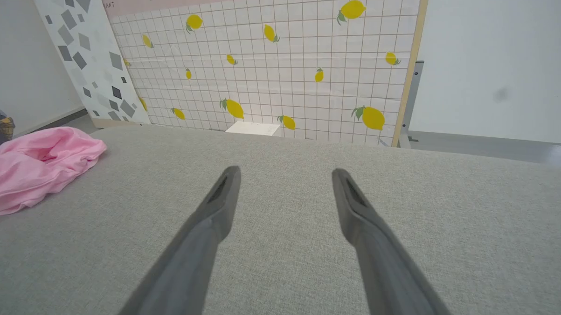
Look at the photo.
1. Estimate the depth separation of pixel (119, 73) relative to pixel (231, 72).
About 21.0 cm.
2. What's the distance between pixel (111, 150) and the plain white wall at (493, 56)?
About 115.5 cm.
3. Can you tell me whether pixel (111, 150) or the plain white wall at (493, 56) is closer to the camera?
Pixel (111, 150).
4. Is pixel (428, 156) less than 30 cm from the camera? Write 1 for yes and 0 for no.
0
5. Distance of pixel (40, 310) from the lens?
About 20.8 cm.
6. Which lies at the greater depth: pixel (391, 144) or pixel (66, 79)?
Pixel (66, 79).
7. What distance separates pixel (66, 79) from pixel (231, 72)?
About 153.8 cm.
